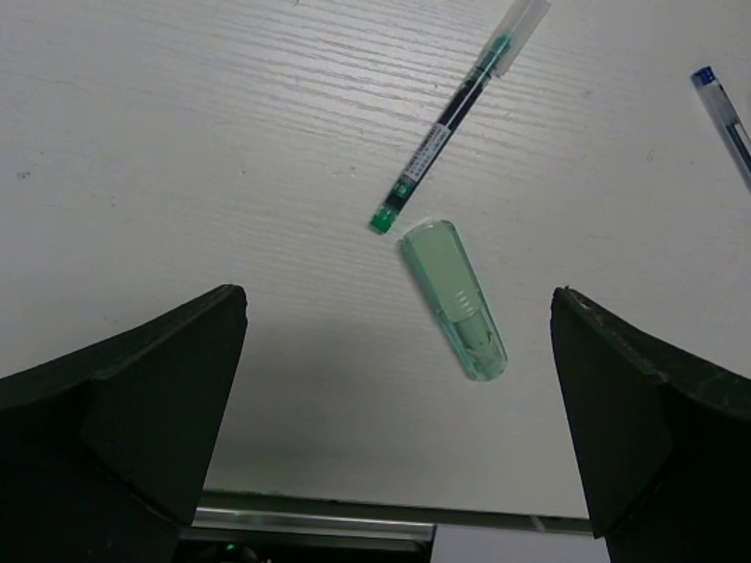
Determine whether the green highlighter is narrower than 40 mm.
yes
what is distance of the green highlighter to the camera
Use mm. Number only.
264
Roughly how long would you say the green highlighter is? Use mm. Number only.
87
